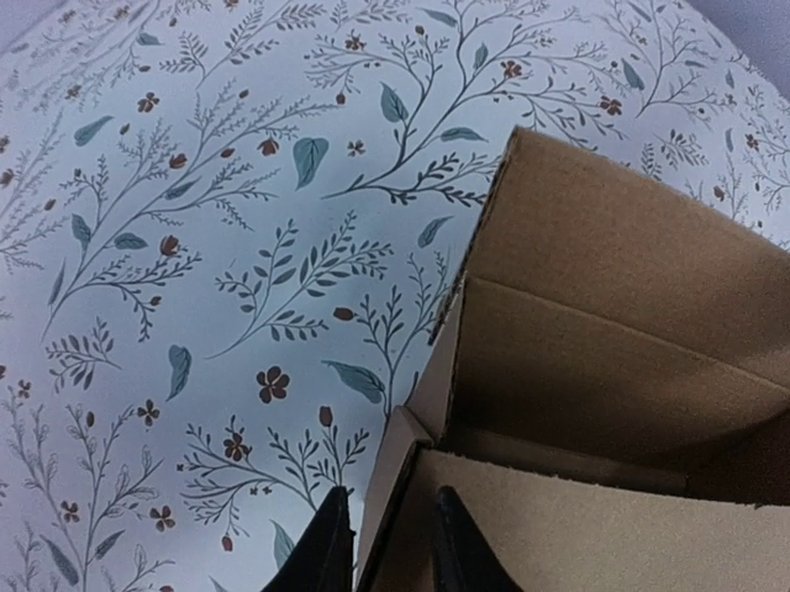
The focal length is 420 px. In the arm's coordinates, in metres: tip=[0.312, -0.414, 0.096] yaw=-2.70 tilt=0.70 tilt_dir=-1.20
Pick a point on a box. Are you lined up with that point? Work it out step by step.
Box: pixel (599, 401)
Spot straight below the gripper: (392, 506)
Gap right in the picture ≈ 0.087 m
Gap up in the picture ≈ 0.023 m
Picture right, in the arm's axes = (cos(yaw), sin(yaw)) = (cos(-2.70), sin(-2.70)) = (-0.904, -0.427)
Picture up, in the arm's axes = (-sin(yaw), cos(yaw)) = (0.427, -0.904)
Move = gap right × picture right + gap up × picture up = 0.087 × (-0.904, -0.427) + 0.023 × (0.427, -0.904) = (-0.069, -0.058) m
Goal = tip + move = (0.312, -0.414) + (-0.069, -0.058) = (0.243, -0.472) m
Length of the move = √((-0.069)² + (-0.058)²) = 0.090 m
Lined up (within 0.02 m)? 0.090 ≥ 0.02, so no
